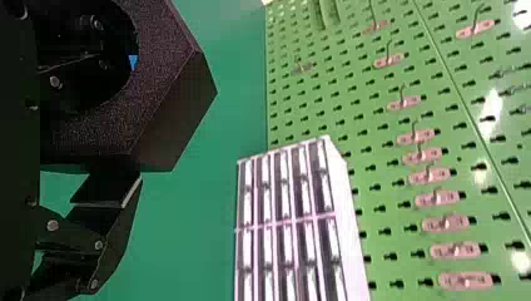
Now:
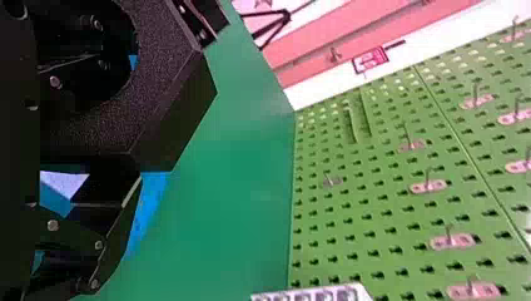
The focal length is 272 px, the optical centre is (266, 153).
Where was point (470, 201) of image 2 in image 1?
[422, 68]
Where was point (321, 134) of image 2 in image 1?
[291, 26]
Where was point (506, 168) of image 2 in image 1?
[456, 35]
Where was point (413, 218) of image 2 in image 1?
[375, 89]
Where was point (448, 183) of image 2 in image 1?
[406, 55]
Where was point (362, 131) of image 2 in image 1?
[331, 17]
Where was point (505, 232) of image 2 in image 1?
[446, 88]
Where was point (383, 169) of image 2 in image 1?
[350, 51]
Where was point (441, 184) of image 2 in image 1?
[399, 57]
